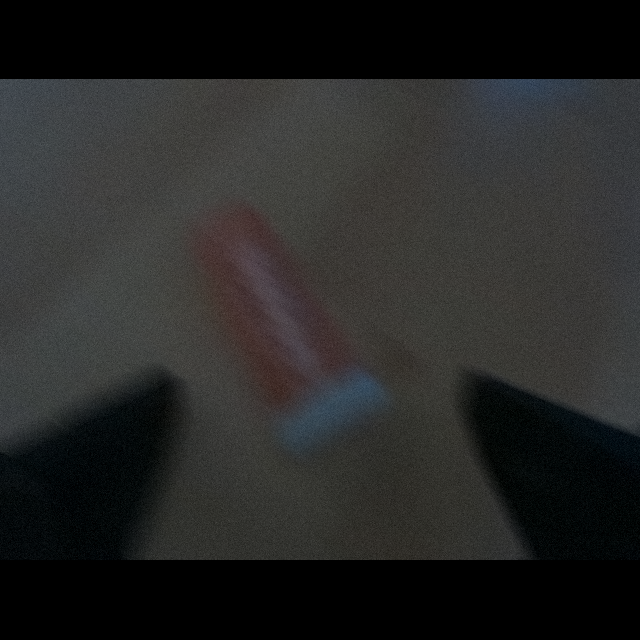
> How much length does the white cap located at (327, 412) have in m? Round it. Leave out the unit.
0.03
